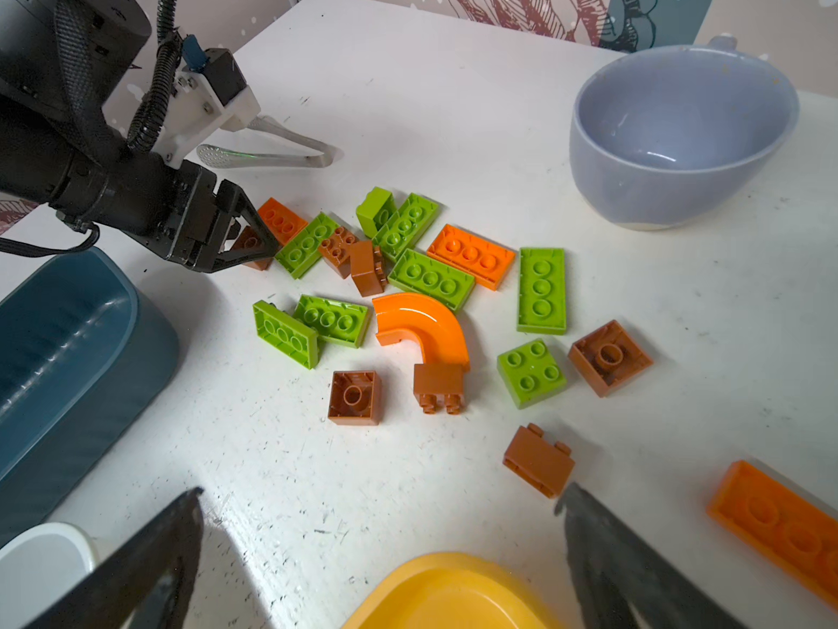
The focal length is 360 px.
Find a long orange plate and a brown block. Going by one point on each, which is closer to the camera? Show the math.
Long orange plate: at (809, 536), depth: about 17.3 cm
Brown block: at (537, 458), depth: about 19.8 cm
Comparison: 17.3 < 19.8
Closer to the camera: long orange plate
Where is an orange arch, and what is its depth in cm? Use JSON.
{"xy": [423, 323], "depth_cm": 27.6}
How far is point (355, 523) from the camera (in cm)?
23.3
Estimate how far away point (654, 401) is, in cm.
22.5
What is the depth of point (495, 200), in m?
0.33
